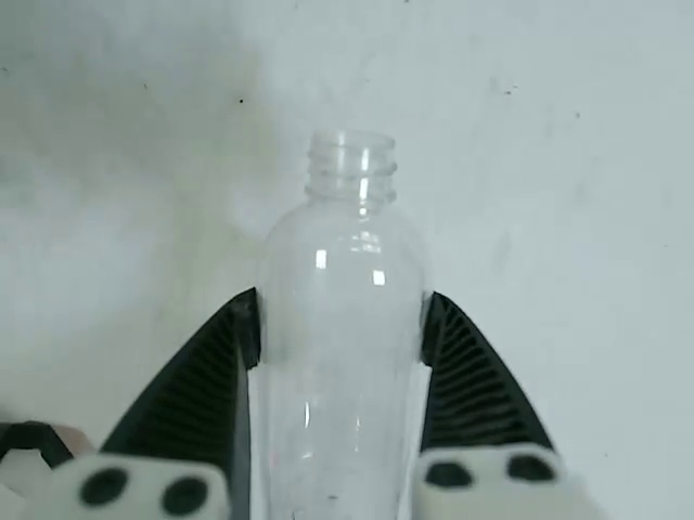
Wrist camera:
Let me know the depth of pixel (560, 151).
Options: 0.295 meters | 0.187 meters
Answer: 0.187 meters
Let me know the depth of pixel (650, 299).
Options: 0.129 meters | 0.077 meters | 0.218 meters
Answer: 0.218 meters
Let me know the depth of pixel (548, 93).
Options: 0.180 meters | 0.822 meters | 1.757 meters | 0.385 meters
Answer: 0.180 meters
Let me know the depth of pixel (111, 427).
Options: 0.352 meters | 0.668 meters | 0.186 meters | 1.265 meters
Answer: 0.186 meters
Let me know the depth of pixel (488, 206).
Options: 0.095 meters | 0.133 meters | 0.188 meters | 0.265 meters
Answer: 0.188 meters
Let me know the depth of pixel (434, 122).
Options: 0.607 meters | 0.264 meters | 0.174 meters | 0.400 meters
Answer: 0.174 meters
